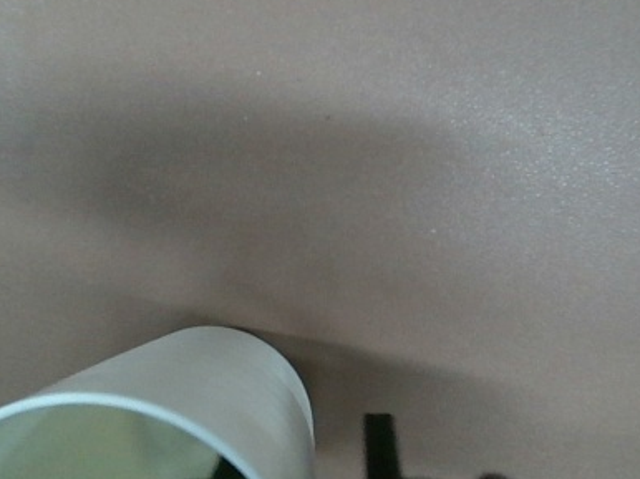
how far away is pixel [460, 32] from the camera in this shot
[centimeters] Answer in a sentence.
The depth is 16.6 centimetres.

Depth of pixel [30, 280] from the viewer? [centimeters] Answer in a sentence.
Its depth is about 18.6 centimetres.

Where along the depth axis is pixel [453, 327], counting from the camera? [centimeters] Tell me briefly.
Roughly 17.6 centimetres.

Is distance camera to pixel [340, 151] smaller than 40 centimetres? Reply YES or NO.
YES

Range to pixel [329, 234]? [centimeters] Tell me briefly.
Around 17.6 centimetres.

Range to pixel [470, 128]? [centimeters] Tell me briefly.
Close to 16.9 centimetres.

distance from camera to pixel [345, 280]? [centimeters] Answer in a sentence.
Its depth is about 17.7 centimetres.

